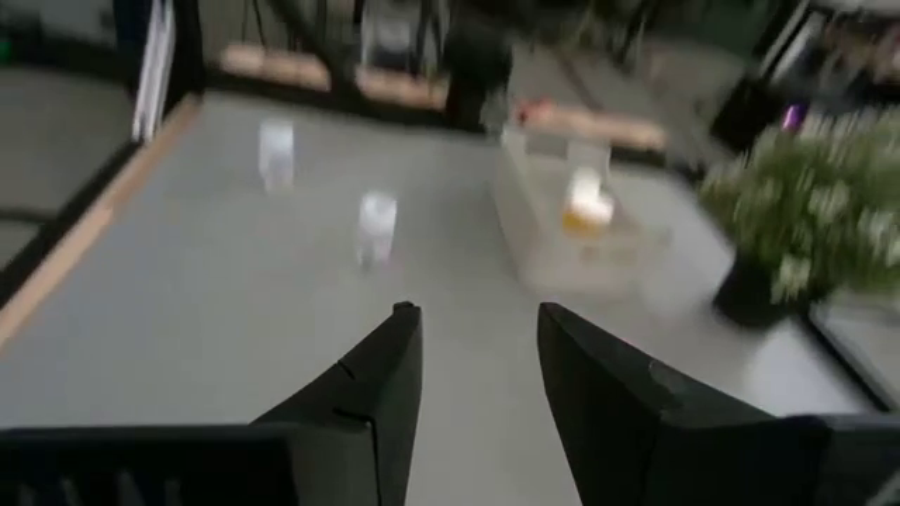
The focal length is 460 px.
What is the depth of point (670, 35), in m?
4.280
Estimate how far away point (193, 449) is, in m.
0.034
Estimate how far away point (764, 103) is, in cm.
304.1
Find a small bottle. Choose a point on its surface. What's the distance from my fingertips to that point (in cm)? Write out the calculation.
Where the fingertips would meet: at (491, 325), depth ≈ 10.9 cm
Small bottle: at (380, 204), depth ≈ 39.5 cm
Ahead = object depth − fingertip depth = 39.5 − 10.9 = 28.6 cm
Right of the fingertips ≈ -6.8 cm
Down from the fingertips ≈ -5.6 cm
Straight-line distance = √(ahead² + right² + down²) = √(28.6² + (-6.8)² + (-5.6)²) = 29.9 cm
